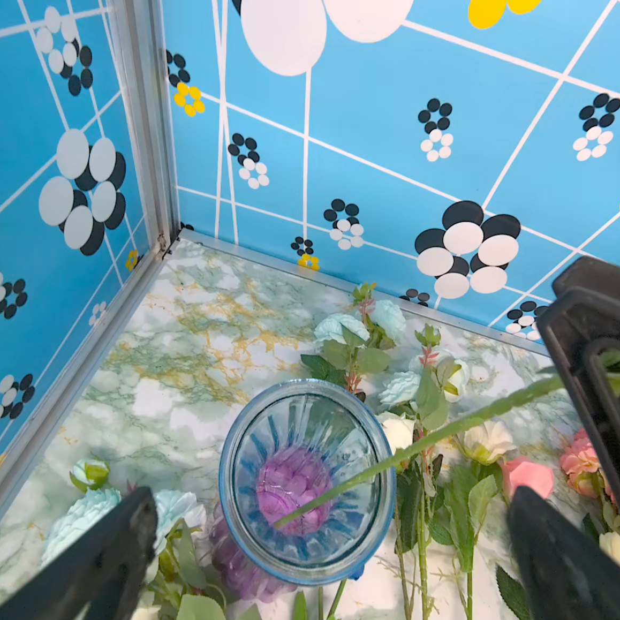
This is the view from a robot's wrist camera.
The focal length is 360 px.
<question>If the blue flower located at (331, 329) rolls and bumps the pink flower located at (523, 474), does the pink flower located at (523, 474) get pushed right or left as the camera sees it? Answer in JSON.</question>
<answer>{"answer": "right"}</answer>
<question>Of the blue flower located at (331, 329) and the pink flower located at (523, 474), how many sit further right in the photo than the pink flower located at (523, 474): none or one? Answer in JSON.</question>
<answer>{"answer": "none"}</answer>
